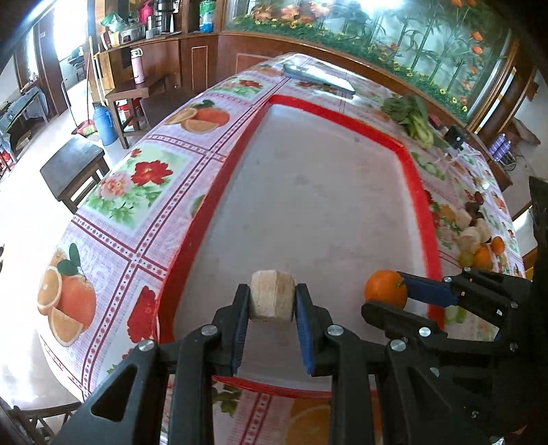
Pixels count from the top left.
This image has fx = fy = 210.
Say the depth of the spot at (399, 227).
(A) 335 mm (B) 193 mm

B

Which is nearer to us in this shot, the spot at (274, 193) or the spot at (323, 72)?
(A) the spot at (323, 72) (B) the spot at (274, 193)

B

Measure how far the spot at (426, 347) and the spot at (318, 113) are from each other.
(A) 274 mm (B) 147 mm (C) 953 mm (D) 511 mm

A

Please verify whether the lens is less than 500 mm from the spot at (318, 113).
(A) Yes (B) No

A

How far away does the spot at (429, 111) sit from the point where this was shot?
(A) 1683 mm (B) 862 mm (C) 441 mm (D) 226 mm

B

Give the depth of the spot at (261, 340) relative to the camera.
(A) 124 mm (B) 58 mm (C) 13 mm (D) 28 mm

A

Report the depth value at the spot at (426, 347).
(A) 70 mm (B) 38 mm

A

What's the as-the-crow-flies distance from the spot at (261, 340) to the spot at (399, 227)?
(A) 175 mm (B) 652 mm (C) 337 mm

A

